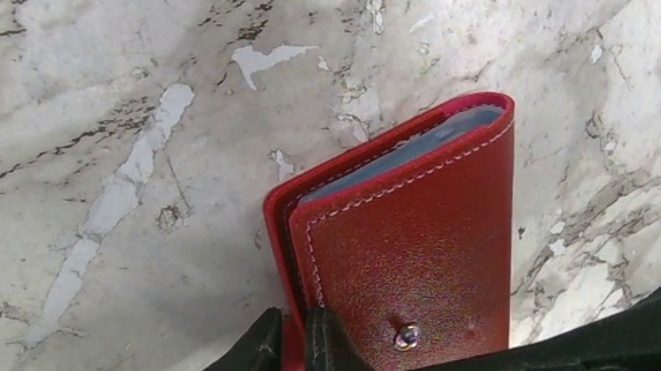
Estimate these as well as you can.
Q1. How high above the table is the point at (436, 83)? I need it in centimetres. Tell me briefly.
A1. Relative to the table, the height of the point at (436, 83) is 0.0 cm.

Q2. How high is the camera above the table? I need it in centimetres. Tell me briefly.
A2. The lens's height over the table is 11.3 cm.

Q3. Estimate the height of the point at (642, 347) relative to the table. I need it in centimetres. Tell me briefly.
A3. Measured up from the table, the point at (642, 347) is at 7.8 cm.

